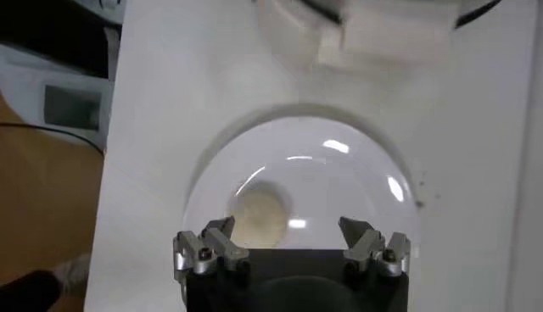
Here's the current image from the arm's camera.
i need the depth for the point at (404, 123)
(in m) 0.382 meters
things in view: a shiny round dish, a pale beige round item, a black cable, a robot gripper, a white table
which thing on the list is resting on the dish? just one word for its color beige
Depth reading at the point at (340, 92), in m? 0.376 meters
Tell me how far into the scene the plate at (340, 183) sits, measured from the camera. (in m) 0.373 meters
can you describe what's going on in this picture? a gripper with two metal-tipped fingers is over a white tabletop, looking down at a glossy white plate with a pale round item on it. a white object with dark cables sits at the top, and there's a brownish floor off to the left.
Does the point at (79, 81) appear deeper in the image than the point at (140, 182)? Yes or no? Yes
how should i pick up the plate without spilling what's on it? grip it by the rim and keep it level as you lift so the round item doesn't slide off.
